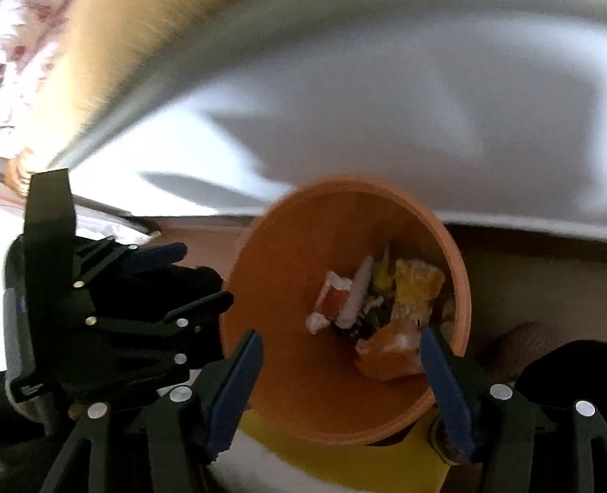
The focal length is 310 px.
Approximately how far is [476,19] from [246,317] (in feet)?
1.137

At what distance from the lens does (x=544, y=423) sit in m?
0.052

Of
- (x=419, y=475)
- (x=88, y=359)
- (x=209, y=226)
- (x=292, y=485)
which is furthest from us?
(x=209, y=226)

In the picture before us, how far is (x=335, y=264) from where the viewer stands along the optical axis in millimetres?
430

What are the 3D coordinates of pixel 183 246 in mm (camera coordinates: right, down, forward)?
(-108, -1, 262)

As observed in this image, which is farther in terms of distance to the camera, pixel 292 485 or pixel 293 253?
pixel 293 253

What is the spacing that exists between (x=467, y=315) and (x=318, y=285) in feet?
0.854

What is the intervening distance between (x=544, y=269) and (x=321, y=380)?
364mm

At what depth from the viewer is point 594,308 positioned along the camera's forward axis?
0.968 ft

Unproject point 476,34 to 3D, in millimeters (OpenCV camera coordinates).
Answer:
(94, -124, 123)

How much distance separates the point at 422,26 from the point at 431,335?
165mm

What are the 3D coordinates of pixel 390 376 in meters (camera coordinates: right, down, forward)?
(0.112, 0.172, 0.368)

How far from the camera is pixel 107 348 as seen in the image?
0.135 m

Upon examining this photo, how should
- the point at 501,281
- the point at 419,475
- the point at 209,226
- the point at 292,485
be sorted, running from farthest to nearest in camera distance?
the point at 209,226
the point at 501,281
the point at 419,475
the point at 292,485

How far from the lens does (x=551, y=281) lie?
1.133 ft

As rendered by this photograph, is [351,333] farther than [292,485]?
Yes

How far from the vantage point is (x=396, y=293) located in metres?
0.391

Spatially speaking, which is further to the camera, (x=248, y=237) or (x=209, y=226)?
(x=209, y=226)

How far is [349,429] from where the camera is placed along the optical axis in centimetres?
25.4

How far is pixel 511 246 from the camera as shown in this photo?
0.382 meters

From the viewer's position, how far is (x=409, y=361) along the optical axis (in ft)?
1.124

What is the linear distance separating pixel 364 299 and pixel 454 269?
9.05 inches

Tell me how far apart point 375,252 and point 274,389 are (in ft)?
0.772
